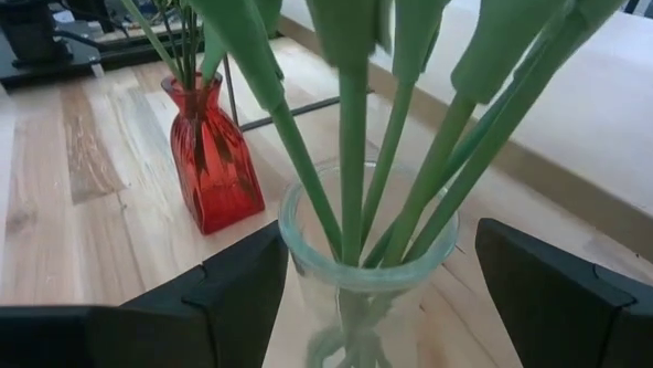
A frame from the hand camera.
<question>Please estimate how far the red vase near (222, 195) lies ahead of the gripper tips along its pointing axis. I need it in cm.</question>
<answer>14.7 cm.</answer>
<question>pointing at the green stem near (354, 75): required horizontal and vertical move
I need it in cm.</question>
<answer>Left 0.9 cm, up 4.9 cm.</answer>
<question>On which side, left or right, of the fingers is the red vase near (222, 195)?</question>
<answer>Left.</answer>
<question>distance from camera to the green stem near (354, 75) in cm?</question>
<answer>6.7 cm.</answer>
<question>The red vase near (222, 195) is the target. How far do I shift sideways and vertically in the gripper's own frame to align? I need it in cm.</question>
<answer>Left 10.5 cm, down 5.4 cm.</answer>
